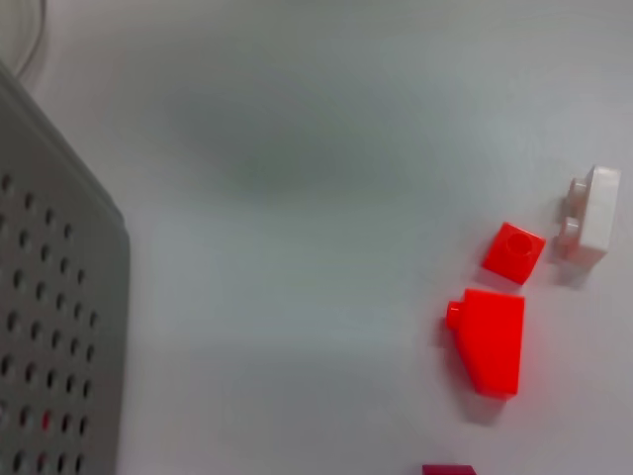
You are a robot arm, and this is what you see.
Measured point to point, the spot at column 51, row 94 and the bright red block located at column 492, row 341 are 20.0 centimetres apart.
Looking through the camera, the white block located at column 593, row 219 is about 20.2 centimetres away.
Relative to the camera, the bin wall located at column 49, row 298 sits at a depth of 15.9 centimetres.
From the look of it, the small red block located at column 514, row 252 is 20.6 centimetres from the camera.
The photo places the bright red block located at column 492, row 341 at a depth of 19.3 centimetres.
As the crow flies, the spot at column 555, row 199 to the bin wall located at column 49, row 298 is 17.0 centimetres.
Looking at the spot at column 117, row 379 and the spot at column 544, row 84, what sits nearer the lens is the spot at column 117, row 379.
